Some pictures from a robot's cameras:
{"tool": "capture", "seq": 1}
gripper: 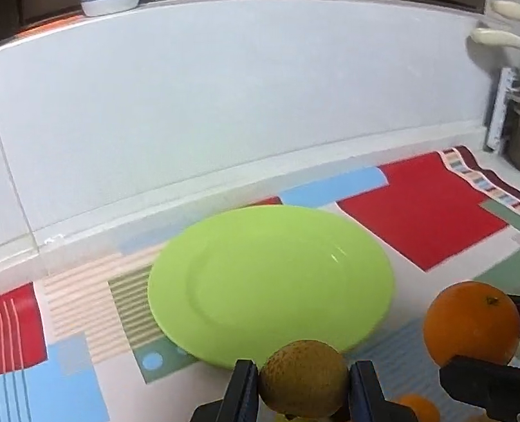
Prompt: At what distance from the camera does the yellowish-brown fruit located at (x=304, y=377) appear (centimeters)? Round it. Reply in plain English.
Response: Maybe 11 cm.

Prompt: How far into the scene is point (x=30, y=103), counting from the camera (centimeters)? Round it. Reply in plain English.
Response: Point (x=30, y=103) sits about 30 cm away.

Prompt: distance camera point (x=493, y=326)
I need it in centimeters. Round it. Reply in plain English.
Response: Roughly 12 cm from the viewpoint.

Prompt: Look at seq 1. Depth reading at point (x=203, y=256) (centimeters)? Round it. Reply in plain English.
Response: The camera is 38 cm from point (x=203, y=256).

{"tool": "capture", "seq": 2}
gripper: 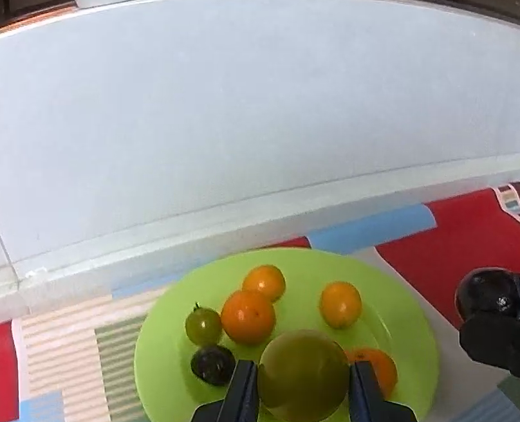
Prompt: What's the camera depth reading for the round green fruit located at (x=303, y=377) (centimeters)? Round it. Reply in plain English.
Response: I'd estimate 10 cm.

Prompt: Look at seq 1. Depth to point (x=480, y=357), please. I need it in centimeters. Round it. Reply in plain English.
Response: Approximately 12 cm.

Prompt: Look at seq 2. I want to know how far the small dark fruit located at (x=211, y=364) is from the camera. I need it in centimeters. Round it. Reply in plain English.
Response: 24 cm.

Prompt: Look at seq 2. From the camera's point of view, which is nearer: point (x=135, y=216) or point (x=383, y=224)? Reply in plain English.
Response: The closer one is point (x=135, y=216).

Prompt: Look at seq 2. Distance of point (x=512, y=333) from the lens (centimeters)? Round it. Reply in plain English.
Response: About 10 cm from the camera.

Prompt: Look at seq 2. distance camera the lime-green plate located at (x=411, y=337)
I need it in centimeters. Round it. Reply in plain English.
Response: Roughly 26 cm from the viewpoint.

